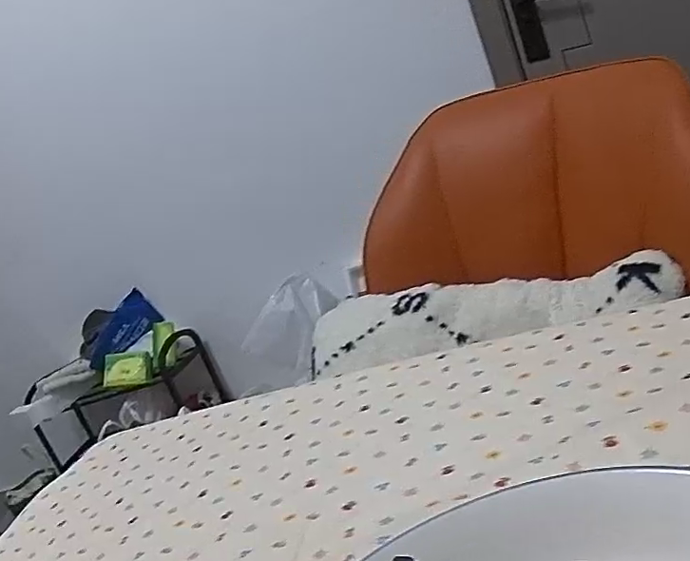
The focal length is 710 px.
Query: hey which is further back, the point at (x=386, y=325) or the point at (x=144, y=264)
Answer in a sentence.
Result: Between the point at (x=386, y=325) and the point at (x=144, y=264), the one lying at greater depth is the point at (x=144, y=264).
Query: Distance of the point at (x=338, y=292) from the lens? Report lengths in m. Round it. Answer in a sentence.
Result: Relative to the camera, the point at (x=338, y=292) sits at a depth of 1.9 m.
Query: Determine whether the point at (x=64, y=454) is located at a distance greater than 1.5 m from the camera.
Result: Yes.
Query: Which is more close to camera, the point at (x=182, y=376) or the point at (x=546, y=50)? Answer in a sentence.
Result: Between the point at (x=182, y=376) and the point at (x=546, y=50), the one that comes first in depth is the point at (x=546, y=50).
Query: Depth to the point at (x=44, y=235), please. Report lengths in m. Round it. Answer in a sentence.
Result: In camera coordinates, the point at (x=44, y=235) has a depth of 2.1 m.
